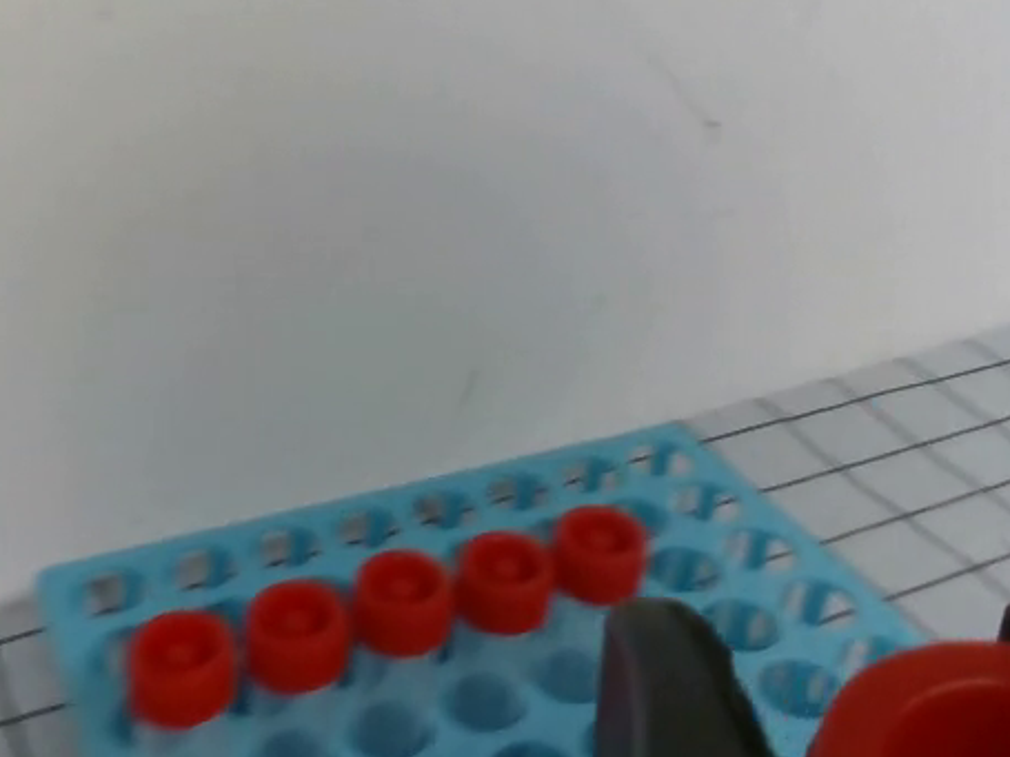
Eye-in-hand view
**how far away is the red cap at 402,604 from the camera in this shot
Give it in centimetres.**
About 38.7cm.

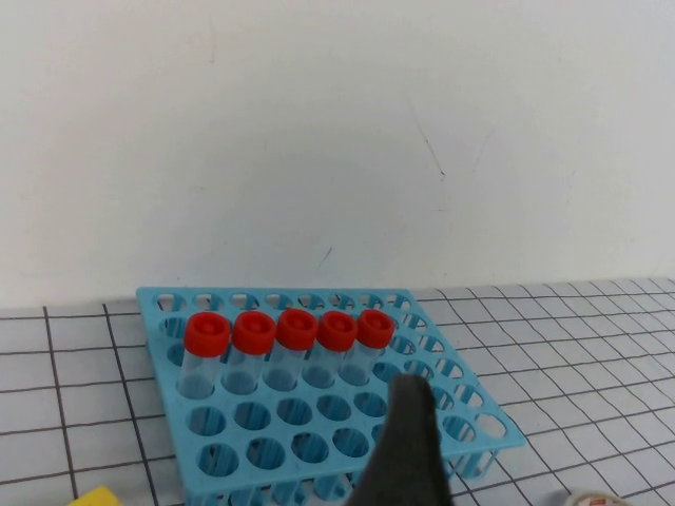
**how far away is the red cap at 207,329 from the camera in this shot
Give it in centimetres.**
About 43.7cm.

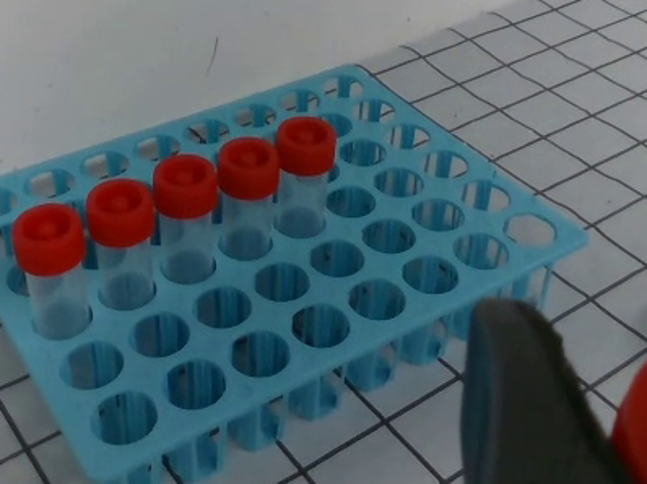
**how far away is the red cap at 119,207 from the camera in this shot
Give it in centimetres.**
About 43.8cm.

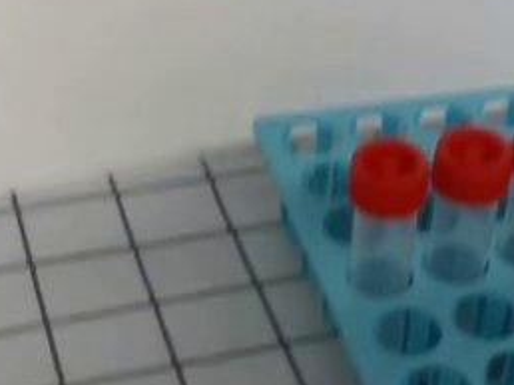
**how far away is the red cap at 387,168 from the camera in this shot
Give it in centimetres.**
About 45.7cm.

